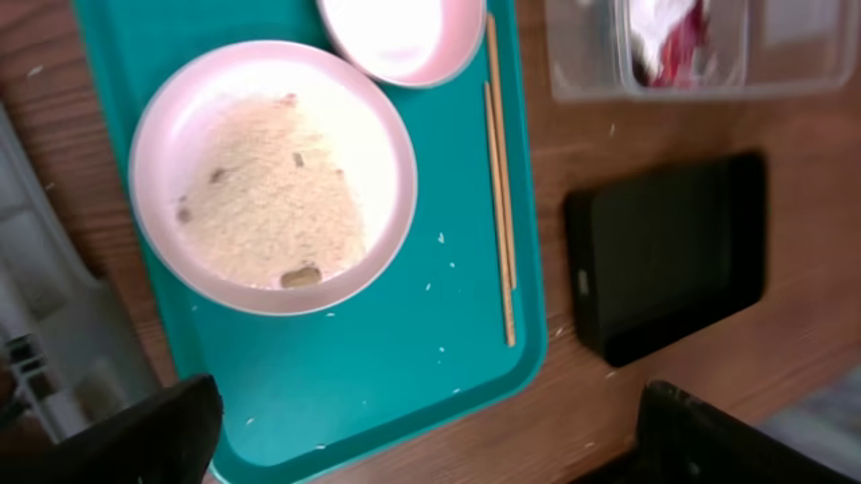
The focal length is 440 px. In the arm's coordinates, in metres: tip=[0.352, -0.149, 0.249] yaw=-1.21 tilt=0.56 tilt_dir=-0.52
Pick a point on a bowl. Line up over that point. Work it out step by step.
Bowl: at (264, 69)
Going straight down, the gripper lands at: (282, 254)
Gap right in the image ~ -0.010 m
Gap up in the image ~ 0.127 m
Image right, in the arm's axes = (cos(yaw), sin(yaw)) = (cos(-1.21), sin(-1.21)) = (0.353, -0.936)
Image up, in the arm's axes = (-sin(yaw), cos(yaw)) = (0.936, 0.353)
Move = gap right * image right + gap up * image up = -0.010 * (0.353, -0.936) + 0.127 * (0.936, 0.353) = (0.115, 0.054) m
Goal = tip + move = (0.352, -0.149) + (0.115, 0.054) = (0.467, -0.095) m
Distance to move = sqrt(0.115**2 + 0.054**2) = 0.127 m
Lined up before moving (within 0.02 m)? 0.127 >= 0.02, so no
